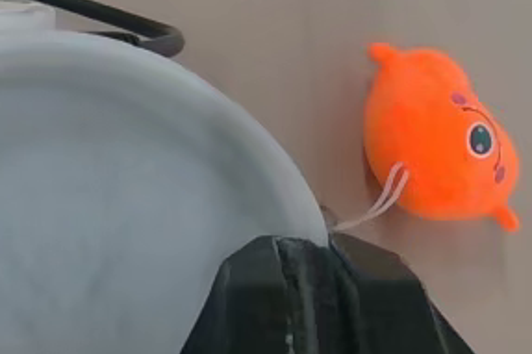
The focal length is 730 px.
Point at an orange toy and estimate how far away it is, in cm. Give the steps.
Pixel: (429, 125)
Opposite edges: (366, 131), (510, 141)
Span in the image = sqrt((510 - 366)**2 + (141 - 131)**2) = 144 px
True span ~ 6.6 cm
Depth = focal length * true span / span in the image = 730 * 6.6 / 144 = 33.5 cm
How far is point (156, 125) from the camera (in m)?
0.107
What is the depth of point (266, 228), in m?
0.107
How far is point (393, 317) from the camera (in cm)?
7.0
